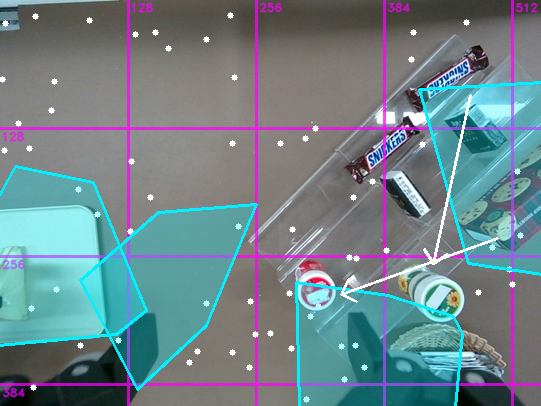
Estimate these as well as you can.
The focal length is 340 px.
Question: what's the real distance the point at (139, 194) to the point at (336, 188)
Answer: 364 mm

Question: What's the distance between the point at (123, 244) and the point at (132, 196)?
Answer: 92 mm

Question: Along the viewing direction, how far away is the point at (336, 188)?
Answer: 621 mm

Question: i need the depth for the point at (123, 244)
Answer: 626 mm

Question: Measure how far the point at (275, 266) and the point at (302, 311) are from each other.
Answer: 103 mm

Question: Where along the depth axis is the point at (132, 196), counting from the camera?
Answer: 620 mm

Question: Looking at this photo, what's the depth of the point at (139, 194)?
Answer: 620 mm

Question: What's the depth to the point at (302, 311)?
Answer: 641 mm

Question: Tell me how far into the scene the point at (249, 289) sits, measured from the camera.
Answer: 633 mm

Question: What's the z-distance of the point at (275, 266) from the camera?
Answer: 630 mm

